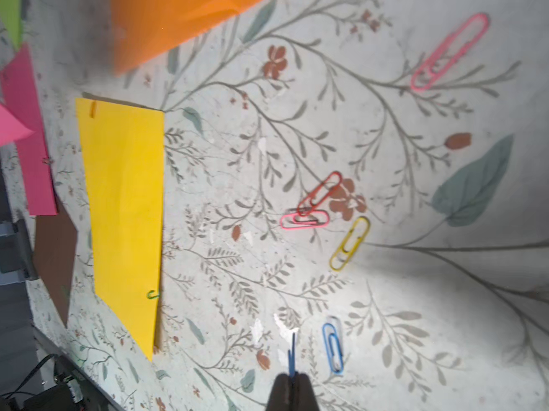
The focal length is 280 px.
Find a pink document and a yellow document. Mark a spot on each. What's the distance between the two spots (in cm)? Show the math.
Pink document: pixel (16, 77), depth ~ 39.8 cm
Yellow document: pixel (119, 131), depth ~ 24.4 cm
Difference in the image plane ~ 27.3 cm
Depth difference = 39.8 - 24.4 = 15.4 cm
Total distance = sqrt(difference in the image plane**2 + depth difference**2) = sqrt(27.3**2 + 15.4**2) = 31.3 cm
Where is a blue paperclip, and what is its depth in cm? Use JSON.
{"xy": [331, 338], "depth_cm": 14.9}
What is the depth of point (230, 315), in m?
0.197
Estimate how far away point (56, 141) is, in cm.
34.6
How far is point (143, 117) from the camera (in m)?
0.220
